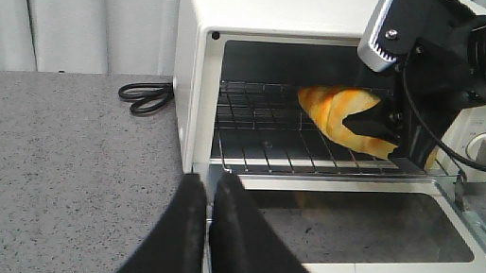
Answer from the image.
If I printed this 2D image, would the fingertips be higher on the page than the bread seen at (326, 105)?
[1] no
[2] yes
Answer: 1
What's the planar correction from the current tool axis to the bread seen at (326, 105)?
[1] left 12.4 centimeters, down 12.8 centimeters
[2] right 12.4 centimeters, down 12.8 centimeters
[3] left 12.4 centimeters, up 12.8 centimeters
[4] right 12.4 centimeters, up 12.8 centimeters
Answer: 2
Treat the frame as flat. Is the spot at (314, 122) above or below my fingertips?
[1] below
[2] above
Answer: 2
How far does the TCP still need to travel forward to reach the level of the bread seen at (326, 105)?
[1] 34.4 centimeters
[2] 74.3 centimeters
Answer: 1
